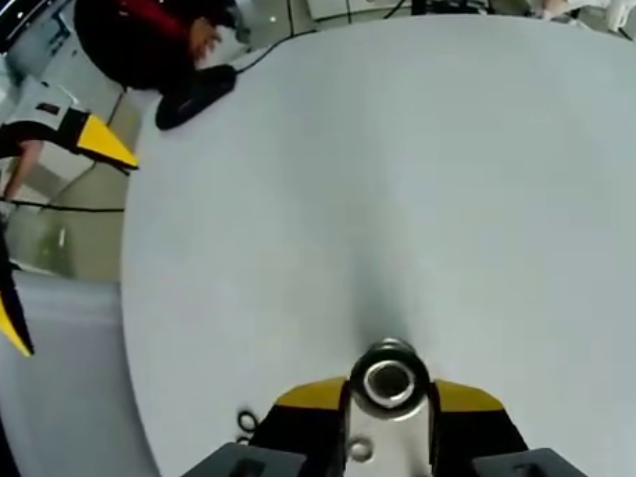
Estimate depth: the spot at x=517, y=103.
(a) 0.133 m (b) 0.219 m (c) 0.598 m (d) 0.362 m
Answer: b
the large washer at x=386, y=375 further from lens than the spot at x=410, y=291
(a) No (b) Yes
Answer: a
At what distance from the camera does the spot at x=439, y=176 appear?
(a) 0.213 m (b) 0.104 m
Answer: a
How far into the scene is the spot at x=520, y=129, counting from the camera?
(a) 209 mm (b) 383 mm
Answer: a
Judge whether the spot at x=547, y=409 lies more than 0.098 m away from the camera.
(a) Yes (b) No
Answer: a
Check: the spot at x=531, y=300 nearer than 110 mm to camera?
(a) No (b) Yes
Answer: a
